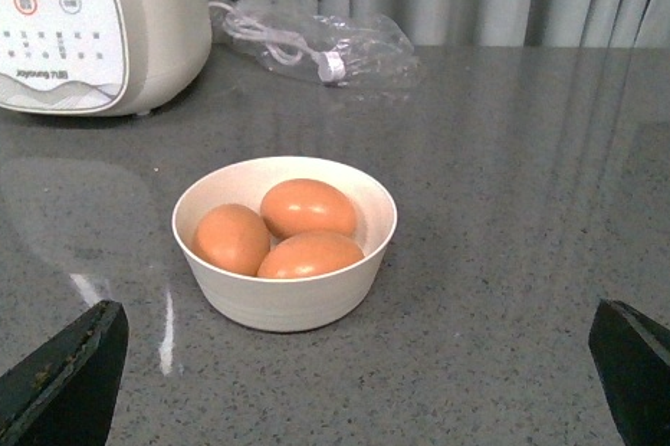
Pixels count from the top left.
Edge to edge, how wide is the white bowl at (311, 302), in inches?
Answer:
Around 4in.
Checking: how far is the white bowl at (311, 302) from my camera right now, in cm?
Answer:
Around 28cm.
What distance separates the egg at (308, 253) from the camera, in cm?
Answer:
Around 28cm.
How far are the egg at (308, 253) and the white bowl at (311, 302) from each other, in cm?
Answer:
Around 2cm.
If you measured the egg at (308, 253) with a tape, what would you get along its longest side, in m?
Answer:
Around 0.05m.
